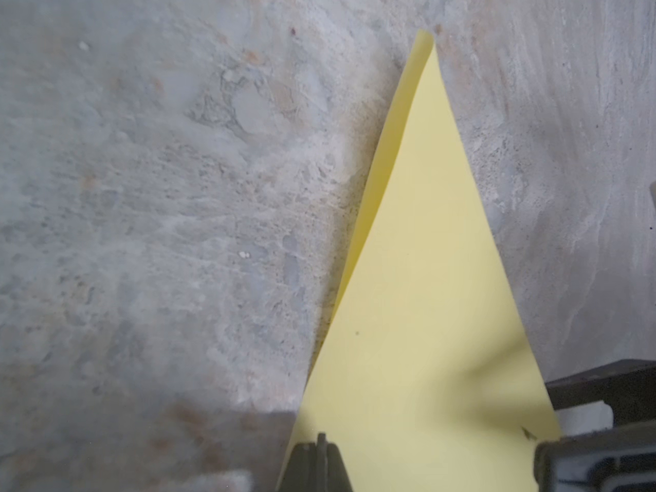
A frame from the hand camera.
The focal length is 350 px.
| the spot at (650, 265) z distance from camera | 27.3 cm |
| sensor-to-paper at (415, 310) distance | 11.0 cm |
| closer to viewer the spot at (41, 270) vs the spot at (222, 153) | The spot at (41, 270) |
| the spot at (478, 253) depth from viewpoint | 13.4 cm |
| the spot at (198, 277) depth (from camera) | 7.6 cm |
